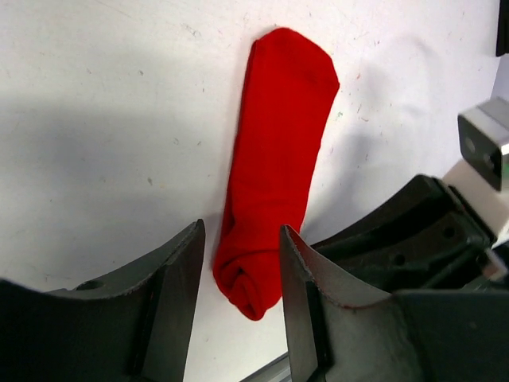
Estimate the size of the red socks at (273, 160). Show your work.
Actual size: about 18.1 cm
Edge pixels: (240, 311), (302, 35)
Apparent size = sqrt((302 - 240)^2 + (311 - 35)^2) = 283 px
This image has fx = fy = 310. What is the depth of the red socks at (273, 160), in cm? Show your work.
Depth = focal length * actual size / apparent size = 310 * 18.1 / 283 = 19.8 cm
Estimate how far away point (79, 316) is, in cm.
4.7
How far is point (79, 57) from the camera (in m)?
0.12
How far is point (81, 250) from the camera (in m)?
0.14
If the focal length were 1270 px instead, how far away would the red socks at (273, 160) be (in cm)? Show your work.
Depth = focal length * actual size / apparent size = 1270 * 18.1 / 283 = 81.2 cm
